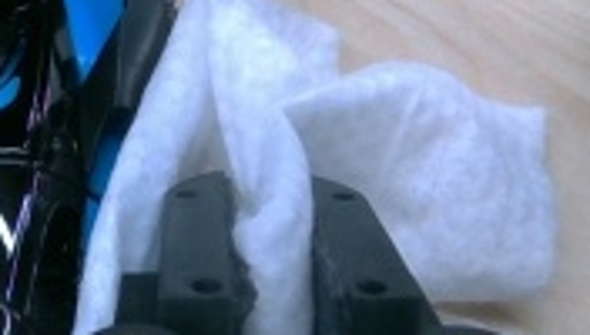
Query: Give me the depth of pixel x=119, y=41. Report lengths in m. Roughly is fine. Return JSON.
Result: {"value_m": 0.10}
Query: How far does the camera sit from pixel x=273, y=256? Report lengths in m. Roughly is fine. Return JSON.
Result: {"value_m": 0.08}
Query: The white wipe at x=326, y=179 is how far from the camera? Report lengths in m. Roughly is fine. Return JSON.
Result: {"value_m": 0.09}
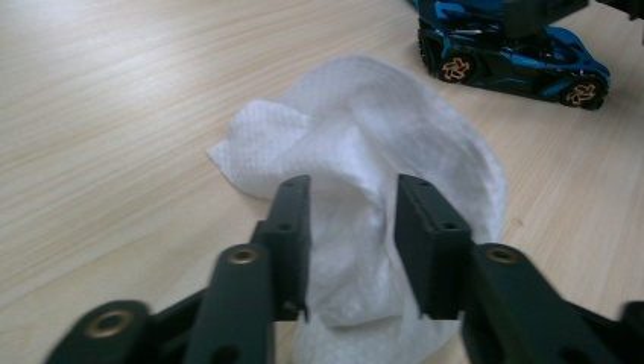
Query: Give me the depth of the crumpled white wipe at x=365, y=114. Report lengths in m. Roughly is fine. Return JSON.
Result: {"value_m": 0.10}
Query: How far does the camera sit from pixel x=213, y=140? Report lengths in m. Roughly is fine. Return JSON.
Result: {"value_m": 0.16}
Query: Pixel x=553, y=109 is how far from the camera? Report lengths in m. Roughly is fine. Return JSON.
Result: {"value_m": 0.23}
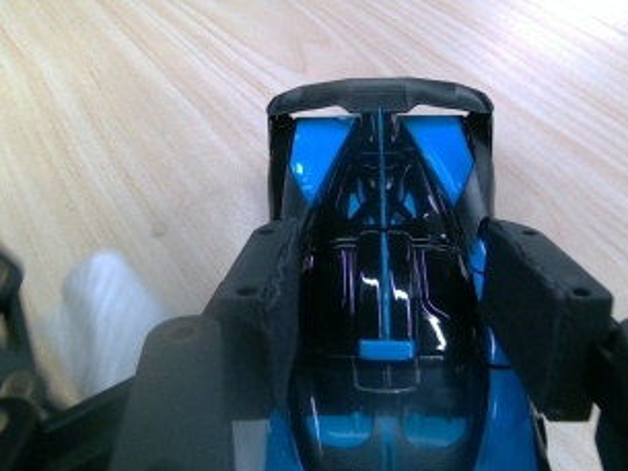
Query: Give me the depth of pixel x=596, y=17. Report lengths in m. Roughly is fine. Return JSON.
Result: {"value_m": 0.20}
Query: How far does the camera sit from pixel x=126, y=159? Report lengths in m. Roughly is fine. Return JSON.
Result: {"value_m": 0.18}
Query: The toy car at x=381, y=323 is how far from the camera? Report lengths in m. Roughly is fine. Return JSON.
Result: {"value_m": 0.08}
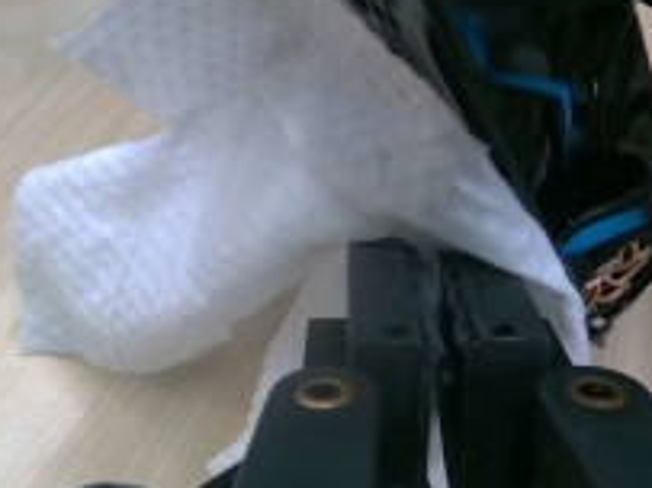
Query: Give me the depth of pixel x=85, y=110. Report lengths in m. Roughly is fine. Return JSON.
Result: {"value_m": 0.19}
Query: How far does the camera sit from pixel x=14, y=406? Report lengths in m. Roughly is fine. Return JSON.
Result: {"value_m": 0.13}
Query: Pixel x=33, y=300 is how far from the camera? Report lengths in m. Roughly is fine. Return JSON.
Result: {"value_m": 0.14}
